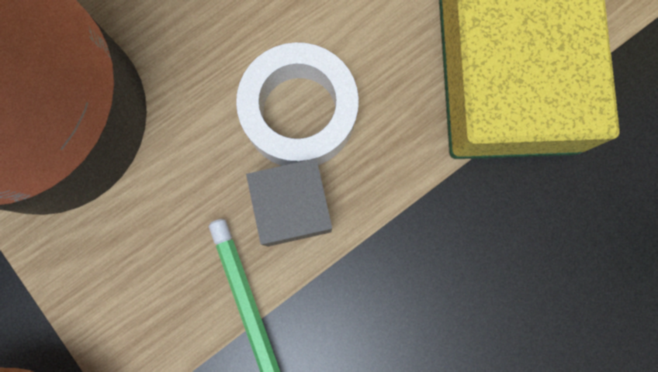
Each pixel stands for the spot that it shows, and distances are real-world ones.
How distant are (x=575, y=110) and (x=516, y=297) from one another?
0.083m

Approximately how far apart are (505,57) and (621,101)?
75 mm

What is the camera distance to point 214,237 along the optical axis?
0.780ft

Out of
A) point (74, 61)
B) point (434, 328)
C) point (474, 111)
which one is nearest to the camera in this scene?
point (74, 61)

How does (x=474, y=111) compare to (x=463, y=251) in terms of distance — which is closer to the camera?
(x=474, y=111)

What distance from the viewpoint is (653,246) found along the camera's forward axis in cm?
24.8

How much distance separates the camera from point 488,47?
21.9cm

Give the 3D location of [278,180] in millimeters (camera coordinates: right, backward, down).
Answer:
(-20, -220, -2)

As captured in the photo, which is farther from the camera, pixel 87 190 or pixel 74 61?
pixel 87 190

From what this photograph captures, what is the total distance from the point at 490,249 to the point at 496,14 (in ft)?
0.320

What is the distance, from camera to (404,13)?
259 millimetres

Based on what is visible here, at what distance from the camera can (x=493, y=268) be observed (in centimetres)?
24.6

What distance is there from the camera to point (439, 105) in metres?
0.253

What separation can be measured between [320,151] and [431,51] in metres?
0.073

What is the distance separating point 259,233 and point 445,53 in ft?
0.374

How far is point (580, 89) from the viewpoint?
217 mm

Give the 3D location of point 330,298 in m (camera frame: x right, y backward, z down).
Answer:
(0.001, -0.244, 0.048)

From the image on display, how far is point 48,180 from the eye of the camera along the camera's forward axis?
0.657 feet

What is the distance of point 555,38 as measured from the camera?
0.721 ft

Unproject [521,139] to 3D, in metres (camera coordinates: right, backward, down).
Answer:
(0.073, -0.215, -0.018)

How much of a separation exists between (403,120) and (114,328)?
15.2 cm

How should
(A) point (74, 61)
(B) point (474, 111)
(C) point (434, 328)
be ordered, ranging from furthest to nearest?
(C) point (434, 328), (B) point (474, 111), (A) point (74, 61)

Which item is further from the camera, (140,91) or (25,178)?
(140,91)
